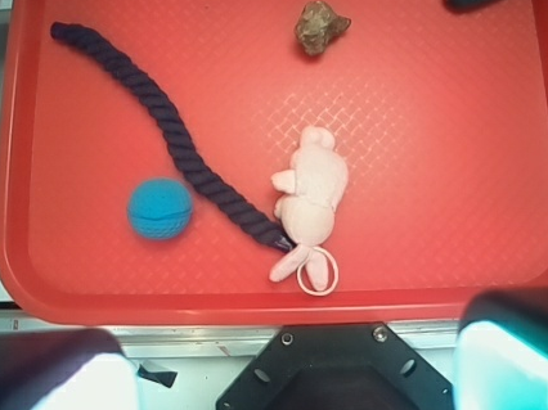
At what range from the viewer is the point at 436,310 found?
0.902 ft

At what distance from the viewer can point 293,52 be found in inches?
11.81

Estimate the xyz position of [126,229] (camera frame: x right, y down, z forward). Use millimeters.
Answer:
(-102, 17, 299)

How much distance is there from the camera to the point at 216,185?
0.290m

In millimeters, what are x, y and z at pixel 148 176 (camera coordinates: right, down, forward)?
(-88, -20, 301)

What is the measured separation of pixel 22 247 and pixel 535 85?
15.20 inches

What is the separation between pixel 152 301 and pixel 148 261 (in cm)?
2.7

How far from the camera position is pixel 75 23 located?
30.9 centimetres

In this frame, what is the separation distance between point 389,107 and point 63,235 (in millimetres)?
246

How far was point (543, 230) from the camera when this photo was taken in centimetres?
28.7

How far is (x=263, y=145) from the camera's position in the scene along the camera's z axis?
298mm

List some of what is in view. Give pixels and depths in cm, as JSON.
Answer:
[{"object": "red tray", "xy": [453, 189], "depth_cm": 29.1}]

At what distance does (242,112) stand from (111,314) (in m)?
0.162

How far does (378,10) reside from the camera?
29.9 centimetres

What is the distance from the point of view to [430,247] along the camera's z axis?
0.290m
